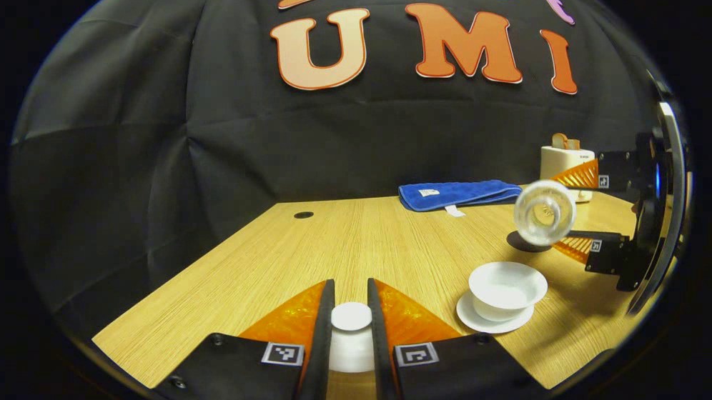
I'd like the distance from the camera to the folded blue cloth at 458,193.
I'd say 60.0 centimetres.
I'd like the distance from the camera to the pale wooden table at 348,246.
I'd say 43.3 centimetres.
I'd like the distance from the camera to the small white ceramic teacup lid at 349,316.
I'd say 10.6 centimetres.
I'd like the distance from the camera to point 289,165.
I'd say 69.3 centimetres.
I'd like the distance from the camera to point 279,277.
I'd say 32.5 centimetres.
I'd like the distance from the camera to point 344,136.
I'd say 65.6 centimetres.
